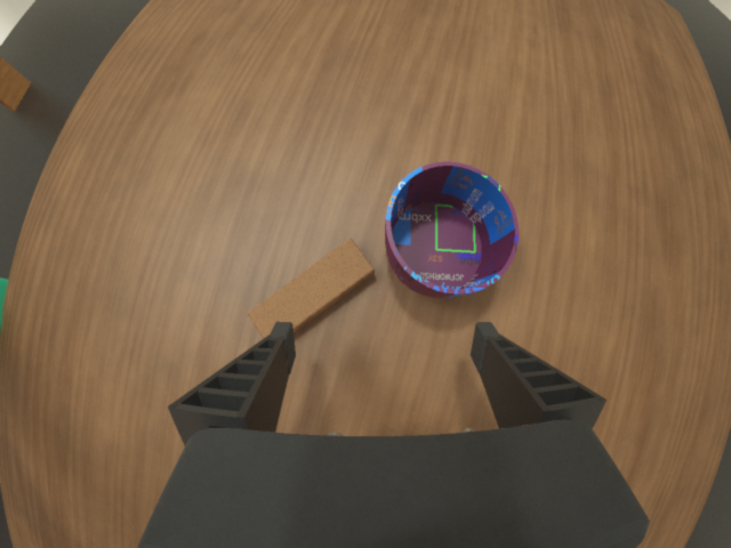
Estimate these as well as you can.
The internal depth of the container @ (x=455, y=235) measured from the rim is 2 in.
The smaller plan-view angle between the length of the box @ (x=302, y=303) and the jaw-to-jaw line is 37°.
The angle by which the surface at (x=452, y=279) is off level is 0°.
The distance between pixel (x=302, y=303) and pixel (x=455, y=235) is 4 in.
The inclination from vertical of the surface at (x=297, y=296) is 90°.
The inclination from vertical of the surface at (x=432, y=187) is 3°.
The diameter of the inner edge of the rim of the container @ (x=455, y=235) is 3 in.
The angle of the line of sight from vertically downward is 9°.
